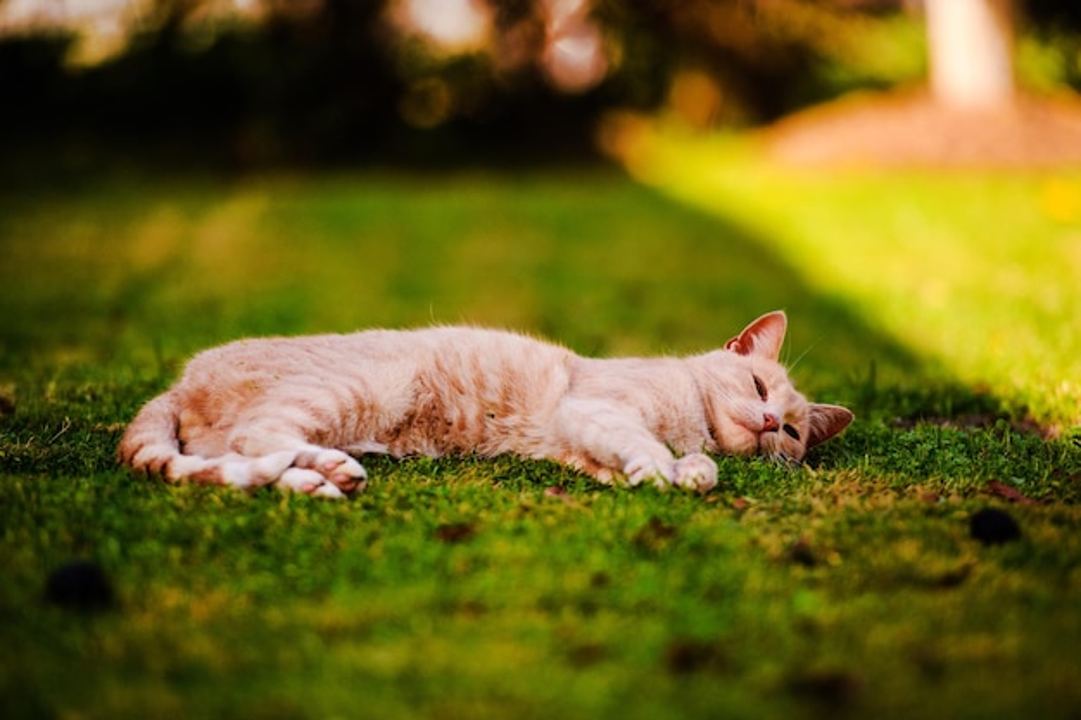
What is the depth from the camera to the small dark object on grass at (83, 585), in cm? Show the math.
Opposite edges: (44, 590), (113, 590)
Real span parallel to the image plane ~ 15.3 cm
Span in the image = 113 - 44 = 69 px
Focal length ~ 1020 px
Depth = focal length * real span / span in the image = 1020 * 15.3 / 69 = 226.2 cm
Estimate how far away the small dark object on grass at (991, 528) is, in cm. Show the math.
Opposite edges: (969, 527), (1019, 527)
Real span parallel to the image plane ~ 13.3 cm
Span in the image = 1019 - 969 = 50 px
Depth = focal length * real span / span in the image = 1020 * 13.3 / 50 = 271.3 cm
